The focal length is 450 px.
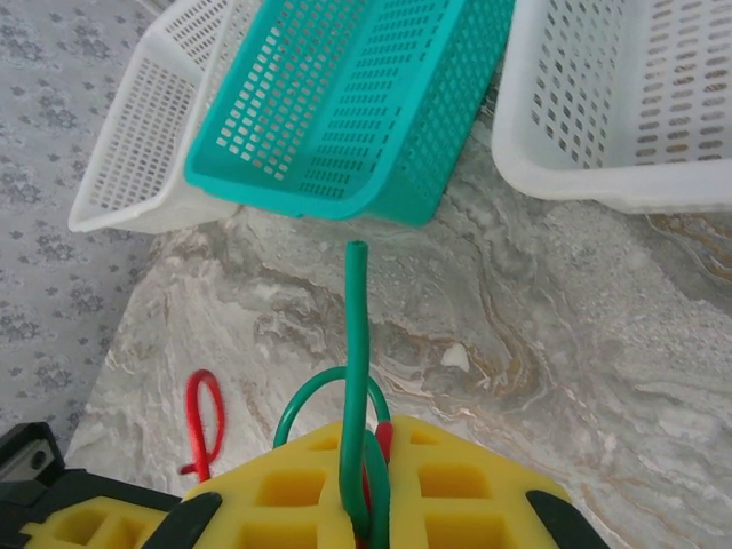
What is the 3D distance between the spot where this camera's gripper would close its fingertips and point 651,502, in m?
0.20

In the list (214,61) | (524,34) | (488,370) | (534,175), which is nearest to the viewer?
(534,175)

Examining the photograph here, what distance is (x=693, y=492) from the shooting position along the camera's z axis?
0.696 feet

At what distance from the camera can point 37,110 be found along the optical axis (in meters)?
0.59

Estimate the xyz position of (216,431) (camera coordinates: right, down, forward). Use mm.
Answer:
(-143, 149, 421)

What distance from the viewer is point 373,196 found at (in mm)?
259

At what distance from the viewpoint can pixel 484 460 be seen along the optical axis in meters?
0.07

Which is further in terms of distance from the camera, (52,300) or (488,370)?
(52,300)

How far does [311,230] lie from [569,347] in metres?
0.27

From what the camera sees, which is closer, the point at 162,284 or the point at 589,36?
the point at 589,36

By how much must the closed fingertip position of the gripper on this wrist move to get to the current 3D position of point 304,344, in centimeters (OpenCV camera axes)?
(-5.7, 2.7, 30.6)

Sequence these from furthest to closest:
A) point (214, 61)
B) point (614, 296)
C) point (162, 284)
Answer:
point (162, 284), point (214, 61), point (614, 296)

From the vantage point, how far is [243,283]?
1.589ft

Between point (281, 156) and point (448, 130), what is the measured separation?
0.21 m

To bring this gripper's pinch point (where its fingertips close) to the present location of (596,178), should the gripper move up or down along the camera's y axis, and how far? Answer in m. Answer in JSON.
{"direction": "up", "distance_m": 0.075}

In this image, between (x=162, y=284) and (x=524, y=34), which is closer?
(x=524, y=34)

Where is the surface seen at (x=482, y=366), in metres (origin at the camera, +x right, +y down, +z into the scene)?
(0.076, 0.061, 0.295)

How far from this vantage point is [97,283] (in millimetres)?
665

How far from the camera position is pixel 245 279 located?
48.6cm

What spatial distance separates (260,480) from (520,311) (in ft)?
0.83

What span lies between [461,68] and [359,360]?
303 mm

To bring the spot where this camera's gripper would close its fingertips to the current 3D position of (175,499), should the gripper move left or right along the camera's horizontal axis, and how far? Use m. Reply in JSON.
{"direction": "left", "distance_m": 0.060}

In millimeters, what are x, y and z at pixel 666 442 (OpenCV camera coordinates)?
(152, 85, 224)

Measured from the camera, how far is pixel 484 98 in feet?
1.21

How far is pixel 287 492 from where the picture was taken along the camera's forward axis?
72 mm

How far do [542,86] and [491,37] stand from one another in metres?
0.13

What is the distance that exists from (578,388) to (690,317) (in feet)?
0.23
